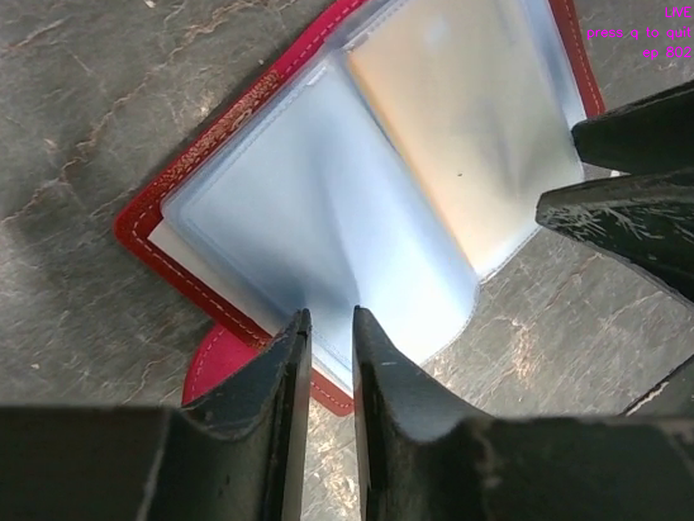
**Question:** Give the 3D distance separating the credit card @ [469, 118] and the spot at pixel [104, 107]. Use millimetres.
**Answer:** 103 mm

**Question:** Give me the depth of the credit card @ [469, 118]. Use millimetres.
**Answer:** 154 mm

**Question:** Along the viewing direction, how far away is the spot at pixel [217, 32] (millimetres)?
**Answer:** 122 mm

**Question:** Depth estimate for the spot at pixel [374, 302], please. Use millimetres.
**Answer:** 159 mm

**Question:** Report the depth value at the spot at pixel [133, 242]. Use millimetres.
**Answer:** 124 mm

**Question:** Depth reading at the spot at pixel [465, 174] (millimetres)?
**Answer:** 161 mm

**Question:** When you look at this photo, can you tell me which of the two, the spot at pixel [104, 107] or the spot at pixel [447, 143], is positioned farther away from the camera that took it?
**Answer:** the spot at pixel [447, 143]

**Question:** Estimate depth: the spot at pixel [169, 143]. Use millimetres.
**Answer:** 123 mm

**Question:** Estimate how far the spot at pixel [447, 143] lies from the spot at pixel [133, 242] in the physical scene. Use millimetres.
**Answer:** 95 mm

